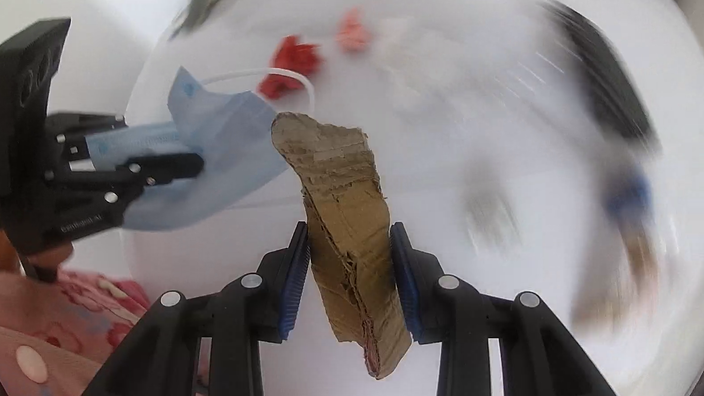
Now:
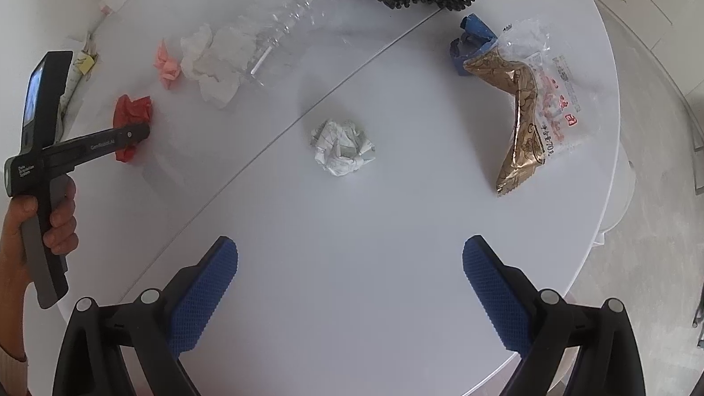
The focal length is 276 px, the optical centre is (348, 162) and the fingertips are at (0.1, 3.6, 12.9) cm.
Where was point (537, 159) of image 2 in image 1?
[614, 319]
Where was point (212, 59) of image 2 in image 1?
[413, 62]
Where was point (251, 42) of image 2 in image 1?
[456, 71]
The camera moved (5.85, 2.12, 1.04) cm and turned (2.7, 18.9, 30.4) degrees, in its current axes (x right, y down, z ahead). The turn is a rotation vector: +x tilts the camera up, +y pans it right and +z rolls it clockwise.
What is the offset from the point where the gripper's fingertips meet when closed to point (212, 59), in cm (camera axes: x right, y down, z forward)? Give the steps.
In image 1: (413, 62)
Lens distortion: too large to triangulate
Depth by eye ~ 22.8 cm
Right of the camera ~ -13.1 cm
Down from the camera ~ -10.0 cm
Offset = (right, down, depth) - fingertips = (-13.1, -10.0, 22.8) - (0.1, 3.6, 12.9) = (-13.2, -13.6, 9.9) cm
Between the fingers? no
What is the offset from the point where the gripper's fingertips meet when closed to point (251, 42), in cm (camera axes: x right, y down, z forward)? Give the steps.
In image 1: (456, 71)
Lens distortion: too large to triangulate
Depth by eye ~ 18.4 cm
Right of the camera ~ -7.3 cm
Down from the camera ~ -9.0 cm
Offset = (right, down, depth) - fingertips = (-7.3, -9.0, 18.4) - (0.1, 3.6, 12.9) = (-7.4, -12.6, 5.5) cm
Between the fingers? no
